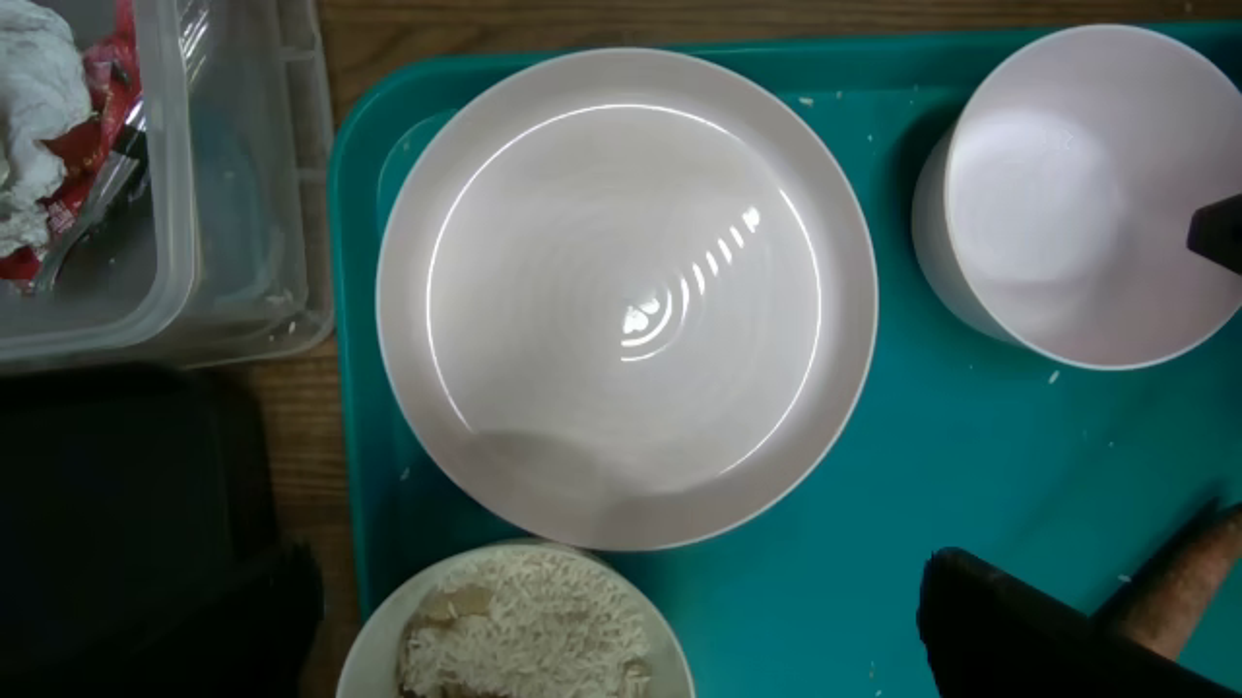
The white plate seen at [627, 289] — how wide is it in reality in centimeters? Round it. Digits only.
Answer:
19
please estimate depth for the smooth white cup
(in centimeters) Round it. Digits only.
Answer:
25
